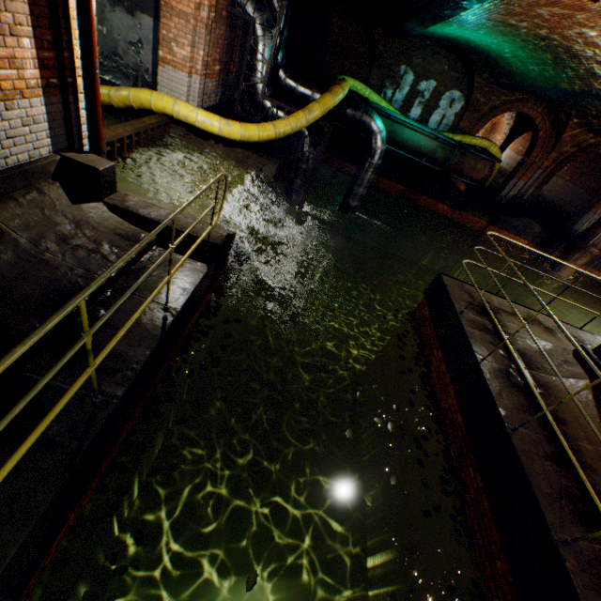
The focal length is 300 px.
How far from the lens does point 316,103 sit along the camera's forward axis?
7.97m

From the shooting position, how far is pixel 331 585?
5.97 metres

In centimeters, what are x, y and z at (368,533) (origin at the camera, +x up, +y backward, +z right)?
(-498, -641, 145)

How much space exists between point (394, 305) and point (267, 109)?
10.7 meters

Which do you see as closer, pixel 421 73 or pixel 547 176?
pixel 421 73

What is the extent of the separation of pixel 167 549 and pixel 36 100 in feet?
24.0

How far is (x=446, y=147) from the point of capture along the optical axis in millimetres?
12438

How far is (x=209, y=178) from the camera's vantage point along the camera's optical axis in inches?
283

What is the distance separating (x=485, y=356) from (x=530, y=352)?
133 centimetres

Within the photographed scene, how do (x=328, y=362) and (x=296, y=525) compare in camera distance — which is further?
(x=328, y=362)

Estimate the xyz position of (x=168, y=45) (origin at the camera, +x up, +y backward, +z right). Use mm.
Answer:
(5415, -6383, -2802)

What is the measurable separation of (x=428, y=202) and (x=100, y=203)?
15.4 metres

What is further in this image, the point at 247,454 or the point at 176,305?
the point at 247,454

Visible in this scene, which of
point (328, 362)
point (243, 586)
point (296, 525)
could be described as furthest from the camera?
point (328, 362)

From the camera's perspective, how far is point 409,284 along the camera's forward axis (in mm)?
17203

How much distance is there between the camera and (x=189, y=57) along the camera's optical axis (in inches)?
255

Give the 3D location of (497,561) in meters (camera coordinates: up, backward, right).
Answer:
(-3.22, -3.72, 2.43)

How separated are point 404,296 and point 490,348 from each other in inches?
440

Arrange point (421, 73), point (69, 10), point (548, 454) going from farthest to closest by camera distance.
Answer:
point (421, 73) → point (548, 454) → point (69, 10)

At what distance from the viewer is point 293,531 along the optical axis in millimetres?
6672

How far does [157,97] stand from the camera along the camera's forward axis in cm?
669

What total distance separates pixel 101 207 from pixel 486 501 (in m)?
6.73

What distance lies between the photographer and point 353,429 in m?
8.43
